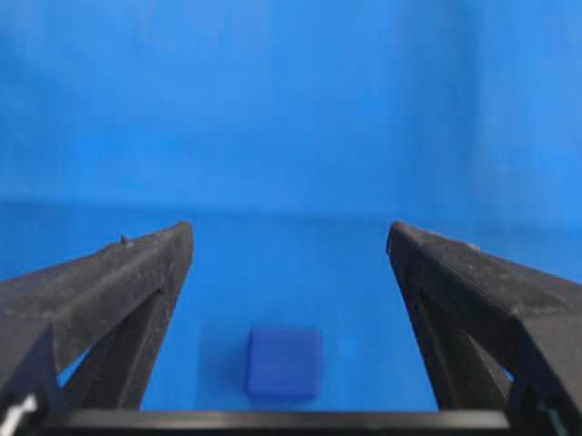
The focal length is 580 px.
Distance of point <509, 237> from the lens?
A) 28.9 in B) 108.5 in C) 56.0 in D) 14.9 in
D
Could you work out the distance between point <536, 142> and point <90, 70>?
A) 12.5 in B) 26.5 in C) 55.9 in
A
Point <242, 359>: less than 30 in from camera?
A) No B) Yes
B
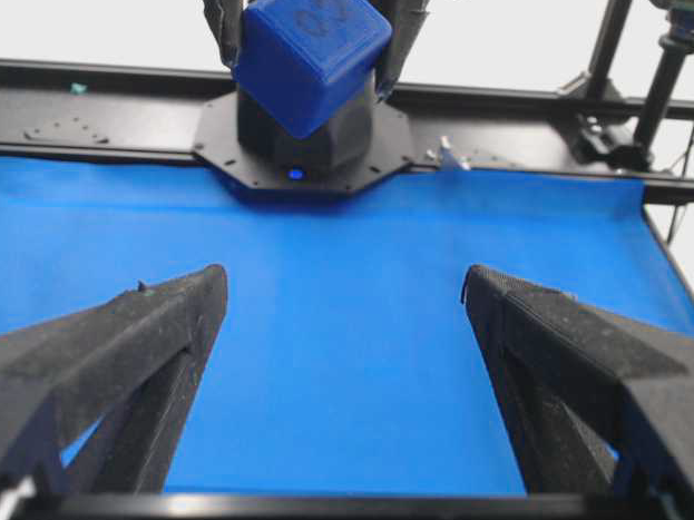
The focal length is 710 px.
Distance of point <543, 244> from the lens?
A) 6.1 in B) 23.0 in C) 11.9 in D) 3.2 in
B
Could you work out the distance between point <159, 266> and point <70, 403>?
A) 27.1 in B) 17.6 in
B
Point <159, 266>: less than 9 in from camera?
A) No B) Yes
A
